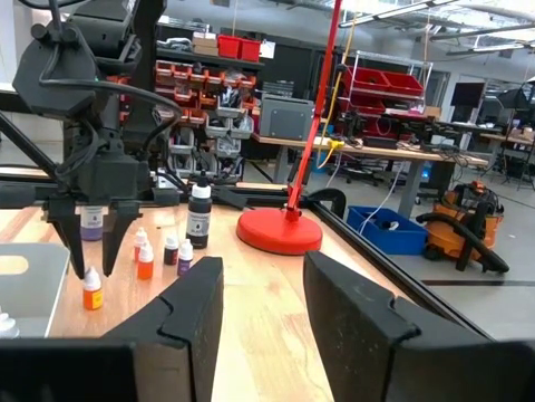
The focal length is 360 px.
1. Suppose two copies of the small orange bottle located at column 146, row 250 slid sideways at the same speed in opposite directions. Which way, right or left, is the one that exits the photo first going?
left
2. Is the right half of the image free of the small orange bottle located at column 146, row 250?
yes
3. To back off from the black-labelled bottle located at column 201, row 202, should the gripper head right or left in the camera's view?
right
